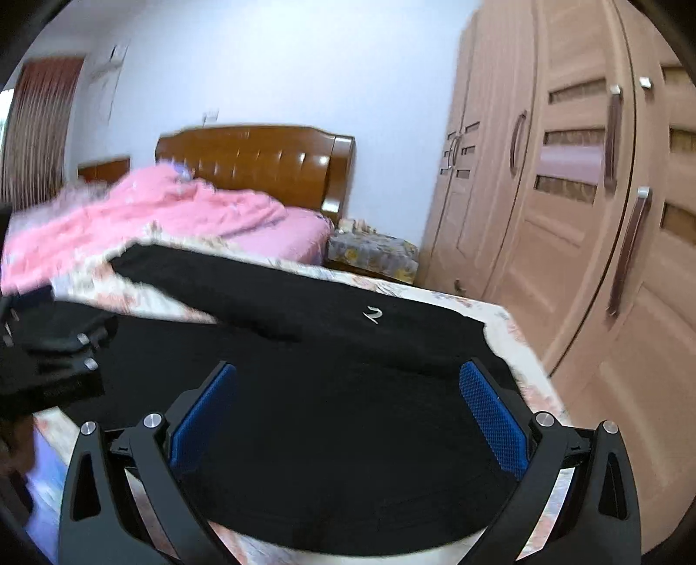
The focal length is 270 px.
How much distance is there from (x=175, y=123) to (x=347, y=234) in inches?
73.44

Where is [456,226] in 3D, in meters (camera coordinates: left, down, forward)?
(-0.478, -0.278, 1.121)

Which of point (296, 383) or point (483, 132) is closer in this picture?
point (296, 383)

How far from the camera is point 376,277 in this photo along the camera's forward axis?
5.193ft

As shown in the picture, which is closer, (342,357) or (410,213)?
(342,357)

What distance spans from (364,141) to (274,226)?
0.888m

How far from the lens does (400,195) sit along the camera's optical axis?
1.731 meters

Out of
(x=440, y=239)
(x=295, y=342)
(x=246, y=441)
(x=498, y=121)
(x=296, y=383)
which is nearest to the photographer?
(x=246, y=441)

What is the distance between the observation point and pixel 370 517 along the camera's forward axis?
0.155 m

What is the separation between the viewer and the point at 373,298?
0.468 meters

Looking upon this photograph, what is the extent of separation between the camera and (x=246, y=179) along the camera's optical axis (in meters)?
1.657

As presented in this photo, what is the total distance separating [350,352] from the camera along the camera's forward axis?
0.321 metres

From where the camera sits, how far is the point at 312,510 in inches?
6.10

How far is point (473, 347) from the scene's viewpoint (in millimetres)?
365

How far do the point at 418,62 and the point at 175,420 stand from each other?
2.074 m

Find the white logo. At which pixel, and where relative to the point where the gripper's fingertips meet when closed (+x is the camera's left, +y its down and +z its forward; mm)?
(374,315), offset (-37, 4, 281)

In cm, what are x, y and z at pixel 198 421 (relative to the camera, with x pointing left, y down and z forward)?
(5.1, 4.5, 7.2)

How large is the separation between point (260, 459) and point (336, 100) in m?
1.944
